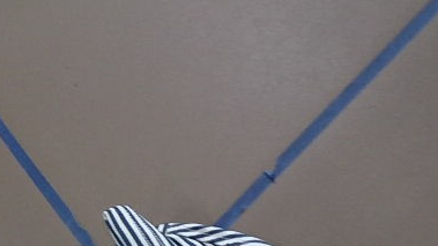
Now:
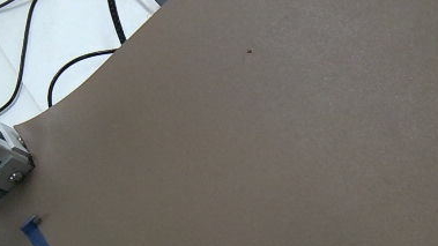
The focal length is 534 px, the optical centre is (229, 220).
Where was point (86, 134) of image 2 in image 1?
out of view
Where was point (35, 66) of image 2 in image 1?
out of view
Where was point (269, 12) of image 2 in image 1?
out of view
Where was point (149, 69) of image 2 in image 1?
out of view
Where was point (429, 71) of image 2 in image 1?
out of view
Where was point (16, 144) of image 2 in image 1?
out of view
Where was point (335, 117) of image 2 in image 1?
out of view
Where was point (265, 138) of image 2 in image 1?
out of view
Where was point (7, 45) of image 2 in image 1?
out of view
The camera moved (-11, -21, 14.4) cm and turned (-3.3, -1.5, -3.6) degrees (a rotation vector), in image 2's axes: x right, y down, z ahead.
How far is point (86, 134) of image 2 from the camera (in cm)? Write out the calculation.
Same point in image 1: out of view, so can't triangulate
Depth ≈ 36.6 cm
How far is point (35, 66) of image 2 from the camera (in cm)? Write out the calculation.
Same point in image 1: out of view, so can't triangulate
Depth ≈ 55.1 cm
